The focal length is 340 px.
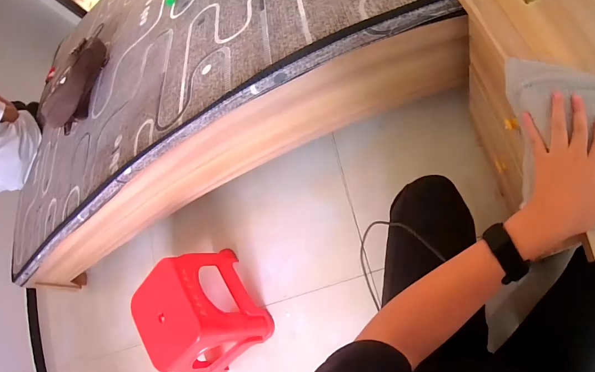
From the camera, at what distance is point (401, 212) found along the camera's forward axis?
0.557 meters

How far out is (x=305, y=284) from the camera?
90.0 centimetres

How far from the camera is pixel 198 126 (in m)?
0.667

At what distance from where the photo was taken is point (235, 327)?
2.831ft

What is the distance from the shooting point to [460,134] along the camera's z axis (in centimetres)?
88.8

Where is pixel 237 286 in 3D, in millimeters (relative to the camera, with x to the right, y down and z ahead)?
(-175, 268, 914)

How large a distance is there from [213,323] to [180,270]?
6.07 inches

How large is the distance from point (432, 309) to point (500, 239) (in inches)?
3.87

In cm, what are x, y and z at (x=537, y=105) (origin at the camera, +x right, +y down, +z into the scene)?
(25.6, -10.2, 30.6)

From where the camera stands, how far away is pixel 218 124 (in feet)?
2.400

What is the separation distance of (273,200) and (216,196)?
227 millimetres

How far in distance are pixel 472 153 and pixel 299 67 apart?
58.5 centimetres

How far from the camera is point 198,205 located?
3.765ft

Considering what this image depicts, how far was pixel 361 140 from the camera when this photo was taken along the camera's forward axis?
94.8 centimetres

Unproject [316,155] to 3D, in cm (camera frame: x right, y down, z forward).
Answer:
(5.4, -8.8, 98.7)

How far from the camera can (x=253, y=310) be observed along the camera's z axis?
889 mm

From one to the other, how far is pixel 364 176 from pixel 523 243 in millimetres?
675
